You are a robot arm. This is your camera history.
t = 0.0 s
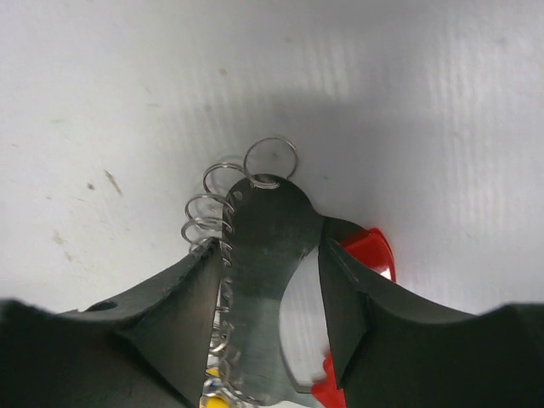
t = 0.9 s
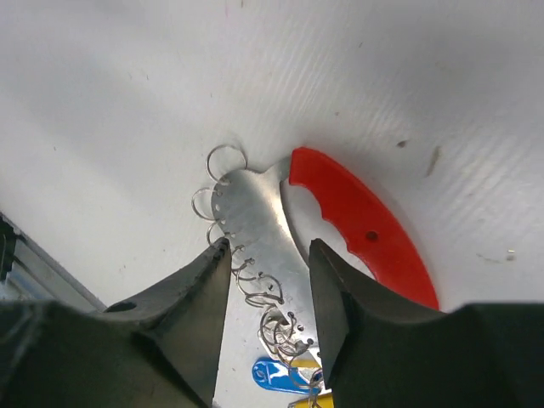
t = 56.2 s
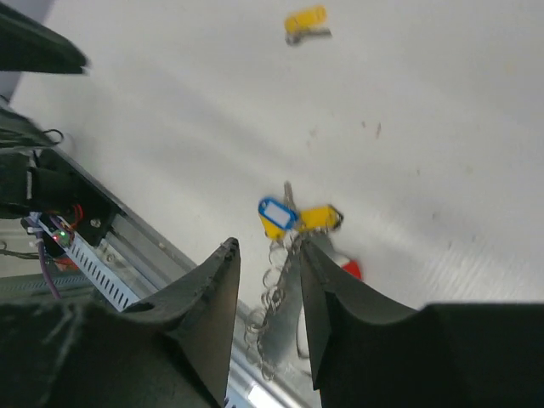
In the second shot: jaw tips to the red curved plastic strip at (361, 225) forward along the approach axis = 20 millimetres
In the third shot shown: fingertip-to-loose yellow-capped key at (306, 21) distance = 319 millimetres
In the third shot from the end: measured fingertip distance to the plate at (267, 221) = 11 millimetres
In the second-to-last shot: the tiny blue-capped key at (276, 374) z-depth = 221 millimetres
